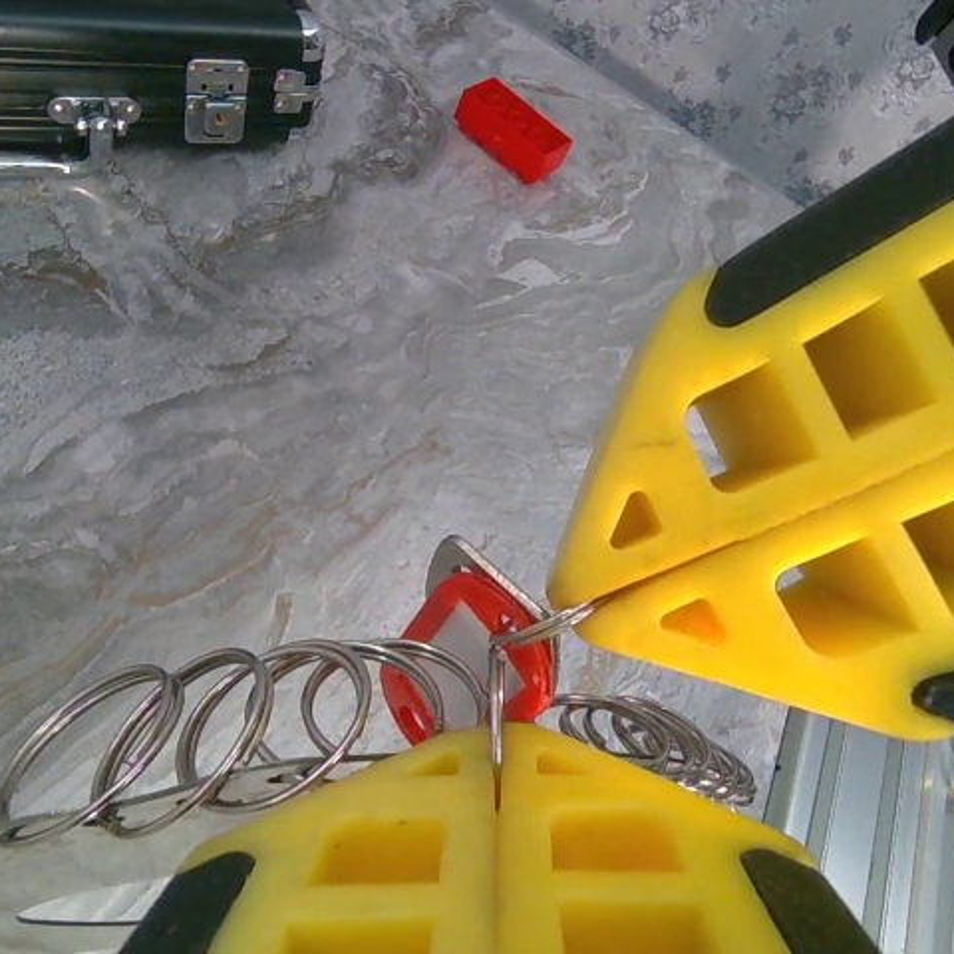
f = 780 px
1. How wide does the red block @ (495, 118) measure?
The red block @ (495, 118) is roughly 3.7 cm across.
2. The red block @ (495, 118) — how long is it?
Measured end to end, the red block @ (495, 118) is approximately 6.9 cm.
